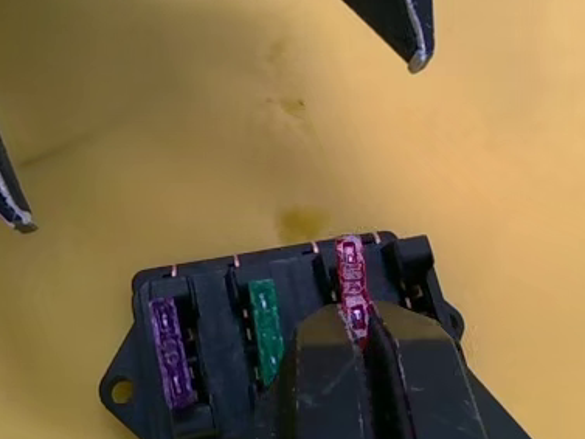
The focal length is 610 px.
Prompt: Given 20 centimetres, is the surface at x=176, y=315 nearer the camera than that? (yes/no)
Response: Yes

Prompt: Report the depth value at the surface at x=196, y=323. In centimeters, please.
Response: 13

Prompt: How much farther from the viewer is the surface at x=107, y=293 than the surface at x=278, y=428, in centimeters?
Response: 8

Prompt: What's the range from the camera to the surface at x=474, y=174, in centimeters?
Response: 17

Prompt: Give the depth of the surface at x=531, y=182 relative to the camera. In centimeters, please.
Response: 17

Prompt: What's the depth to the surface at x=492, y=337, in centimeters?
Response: 15

